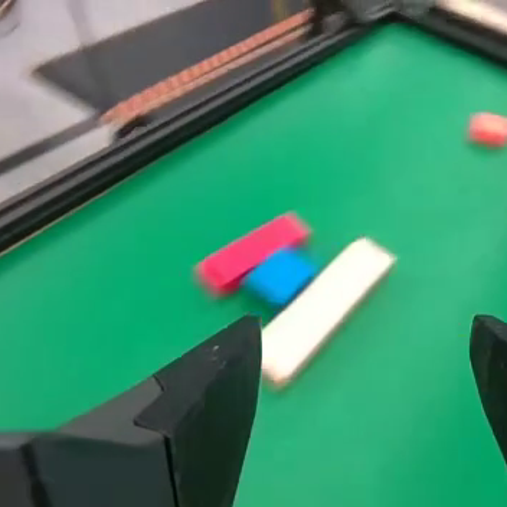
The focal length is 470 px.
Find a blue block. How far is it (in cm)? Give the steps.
Location: (280, 278)
Endpoints: (265, 260), (297, 293)
Size in pixels = sqrt((297 - 265)**2 + (293 - 260)**2) = 46 px
Physical size ~ 3.0 cm
Depth = focal length * physical size / size in pixels = 470 * 3.0 / 46 = 30.7 cm
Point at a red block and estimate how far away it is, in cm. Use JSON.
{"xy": [225, 267], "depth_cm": 30.1}
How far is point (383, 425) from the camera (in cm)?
26.4
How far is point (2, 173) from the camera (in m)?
1.472
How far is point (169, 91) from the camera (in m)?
1.840
